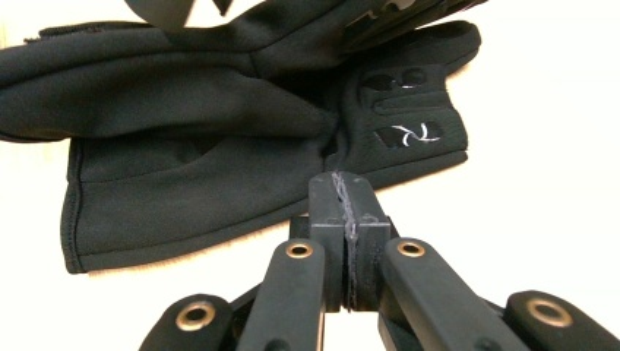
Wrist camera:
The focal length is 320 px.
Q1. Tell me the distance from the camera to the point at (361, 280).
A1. 7.3 centimeters

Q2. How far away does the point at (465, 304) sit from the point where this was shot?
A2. 5.0 centimeters

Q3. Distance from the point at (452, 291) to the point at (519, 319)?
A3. 1.1 centimeters

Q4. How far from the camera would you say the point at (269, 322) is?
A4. 4.7 centimeters

